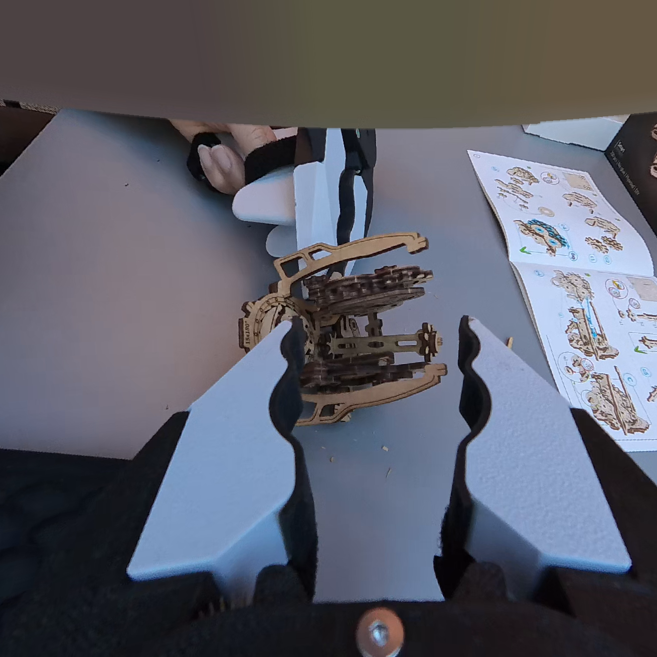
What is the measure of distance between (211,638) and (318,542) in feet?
0.43

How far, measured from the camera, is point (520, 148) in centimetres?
41.1

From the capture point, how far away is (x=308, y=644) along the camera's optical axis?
0.157ft

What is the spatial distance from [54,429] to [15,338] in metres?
0.05

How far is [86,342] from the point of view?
0.713ft

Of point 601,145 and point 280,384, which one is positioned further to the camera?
point 601,145

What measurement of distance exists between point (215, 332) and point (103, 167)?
0.500ft

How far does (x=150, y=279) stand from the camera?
24.6 centimetres

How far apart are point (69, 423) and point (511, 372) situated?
0.612 ft

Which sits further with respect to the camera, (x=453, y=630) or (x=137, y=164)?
(x=137, y=164)

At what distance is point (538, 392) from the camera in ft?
0.29

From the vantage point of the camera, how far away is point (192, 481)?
3.06 inches

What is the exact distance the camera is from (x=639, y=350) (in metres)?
0.26

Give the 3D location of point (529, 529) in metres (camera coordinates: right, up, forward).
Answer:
(0.033, -0.033, 0.060)

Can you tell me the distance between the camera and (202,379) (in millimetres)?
212

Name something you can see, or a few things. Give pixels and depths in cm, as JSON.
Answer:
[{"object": "open instruction booklet", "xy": [609, 299], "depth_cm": 28.5}, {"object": "model", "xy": [363, 340], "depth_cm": 17.2}]

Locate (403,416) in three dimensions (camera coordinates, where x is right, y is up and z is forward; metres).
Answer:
(0.042, -0.049, 0.211)

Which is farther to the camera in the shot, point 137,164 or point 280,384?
point 137,164
